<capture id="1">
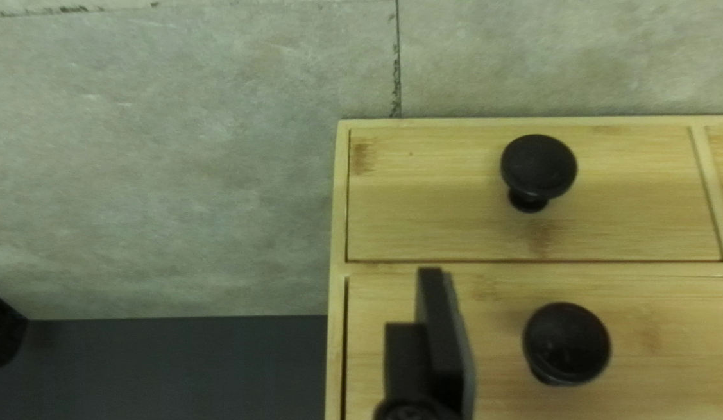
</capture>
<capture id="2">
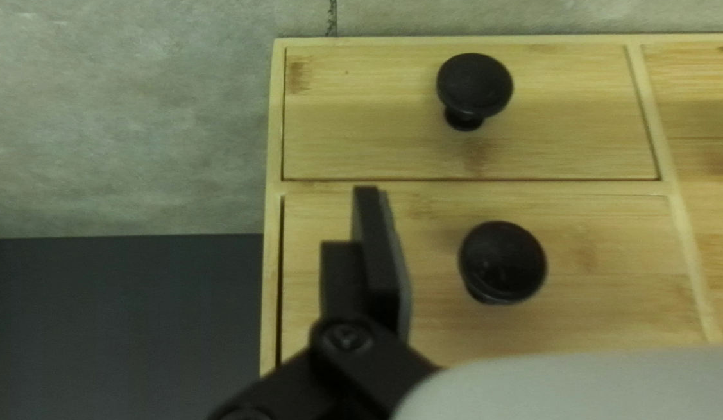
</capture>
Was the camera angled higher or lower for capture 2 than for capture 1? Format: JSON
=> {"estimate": "lower"}
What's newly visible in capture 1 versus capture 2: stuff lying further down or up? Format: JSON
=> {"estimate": "up"}
